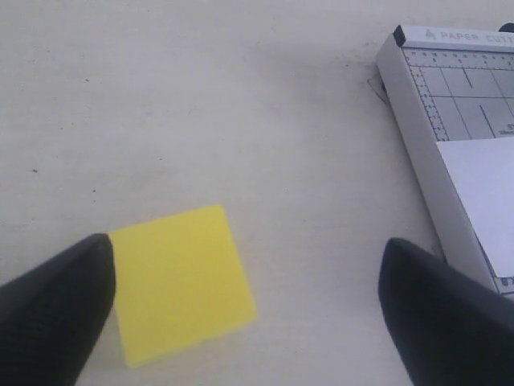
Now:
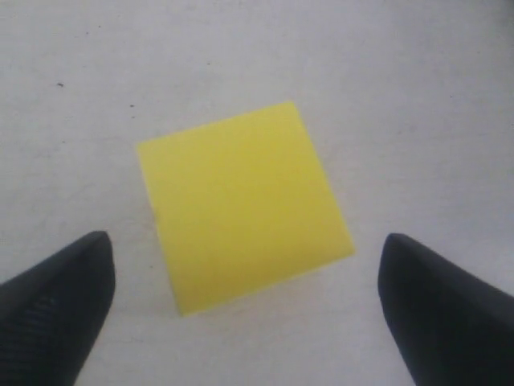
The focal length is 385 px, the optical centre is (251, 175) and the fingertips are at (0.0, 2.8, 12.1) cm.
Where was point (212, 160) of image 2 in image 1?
[159, 249]
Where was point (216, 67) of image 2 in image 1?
[165, 163]
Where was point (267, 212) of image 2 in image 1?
[195, 289]
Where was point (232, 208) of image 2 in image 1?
[171, 286]
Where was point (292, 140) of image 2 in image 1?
[218, 236]
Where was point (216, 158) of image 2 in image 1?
[162, 247]
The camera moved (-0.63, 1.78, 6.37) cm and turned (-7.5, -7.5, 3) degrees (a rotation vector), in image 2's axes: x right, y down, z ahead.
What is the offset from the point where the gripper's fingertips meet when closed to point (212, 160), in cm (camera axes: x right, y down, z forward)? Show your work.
Match in image 1: (159, 249)
Lens distortion: small
Without the rotation = (159, 249) rotated by (7.5, 7.5, -3) degrees = (215, 200)
Shift in y = 200 - 160 = 40 px
Pixels from centre = 200 - 175 = 25 px
Depth = (focal length · move down - pixels from centre · move ahead) / shift = (385 · 1.78 - 25 · 6.37) / 40 = (685.3 - 159.25) / 40 = 526.05 / 40 = 13.2 cm
Right of the camera = (x - centre x) · depth / focal length = (212 - 251) · 13.2 / 385 = -1.3 cm
Down from the camera = (y - centre y) · depth / focal length = (160 - 175) · 13.2 / 385 = -0.5 cm
From the fingertips = (right, down, depth) - fingertips = (-1.3, -0.5, 13.2) - (0.0, 2.8, 12.1) = (-1.3, -3.3, 1.1) cm
Between the fingers? no
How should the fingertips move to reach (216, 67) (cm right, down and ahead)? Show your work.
Match in image 1: (165, 163)
Lens distortion: small
Without the rotation = (165, 163) rotated by (7.5, 7.5, -3) degrees = (214, 116)
Shift in y = 116 - 67 = 49 px
Pixels from centre = 116 - 175 = -59 px
Depth = (focal length · move down - pixels from centre · move ahead) / shift = (385 · 1.78 - (-59) · 6.37) / 49 = (685.3 - (-375.83)) / 49 = 1061.13 / 49 = 21.7 cm
Right of the camera = (x - centre x) · depth / focal length = (216 - 251) · 21.7 / 385 = -2.0 cm
Down from the camera = (y - centre y) · depth / focal length = (67 - 175) · 21.7 / 385 = -6.1 cm
From the fingertips = (right, down, depth) - fingertips = (-2.0, -6.1, 21.7) - (0.0, 2.8, 12.1) = (-2.0, -8.9, 9.6) cm
Between the fingers? no
